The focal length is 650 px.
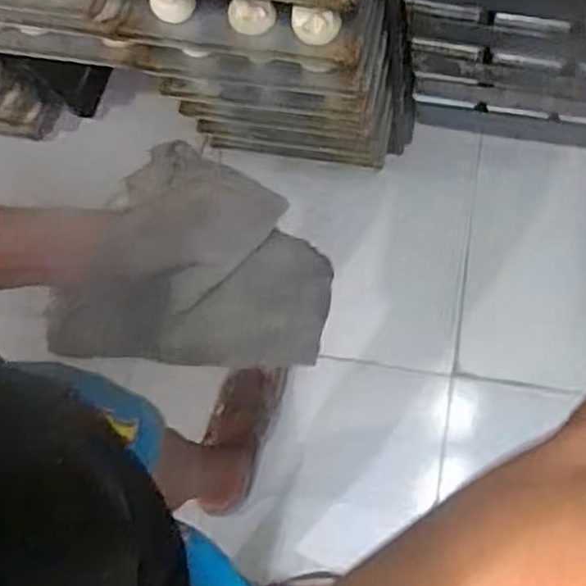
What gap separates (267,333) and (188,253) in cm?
11.2

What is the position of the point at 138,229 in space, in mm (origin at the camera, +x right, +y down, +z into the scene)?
(-108, -53, 516)

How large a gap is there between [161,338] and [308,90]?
47.7 centimetres

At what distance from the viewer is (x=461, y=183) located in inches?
53.28

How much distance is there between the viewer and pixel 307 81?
897mm

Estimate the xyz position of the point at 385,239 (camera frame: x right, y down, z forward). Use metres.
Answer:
(0.199, -0.118, 1.413)

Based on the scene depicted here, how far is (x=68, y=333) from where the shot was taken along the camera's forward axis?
56.7cm

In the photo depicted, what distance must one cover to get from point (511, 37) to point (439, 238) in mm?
541

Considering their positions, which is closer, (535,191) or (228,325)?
(228,325)

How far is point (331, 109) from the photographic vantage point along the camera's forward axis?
965mm

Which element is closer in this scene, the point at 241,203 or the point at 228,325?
the point at 241,203

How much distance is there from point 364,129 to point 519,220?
46.8 centimetres

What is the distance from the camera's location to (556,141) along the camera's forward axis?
1.27m

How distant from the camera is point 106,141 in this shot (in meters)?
1.52

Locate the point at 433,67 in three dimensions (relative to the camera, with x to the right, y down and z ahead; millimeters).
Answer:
(238, -392, 1069)

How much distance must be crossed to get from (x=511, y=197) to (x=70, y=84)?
964 millimetres

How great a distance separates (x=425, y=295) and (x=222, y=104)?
0.60 metres

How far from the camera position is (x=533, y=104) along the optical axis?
1.09m

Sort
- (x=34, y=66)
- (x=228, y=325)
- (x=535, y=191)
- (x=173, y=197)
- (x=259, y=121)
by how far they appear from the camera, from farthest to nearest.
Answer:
(x=34, y=66), (x=535, y=191), (x=259, y=121), (x=228, y=325), (x=173, y=197)

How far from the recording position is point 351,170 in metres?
1.42

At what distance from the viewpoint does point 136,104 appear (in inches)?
58.36

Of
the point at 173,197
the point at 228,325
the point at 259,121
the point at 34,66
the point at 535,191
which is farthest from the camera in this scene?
the point at 34,66
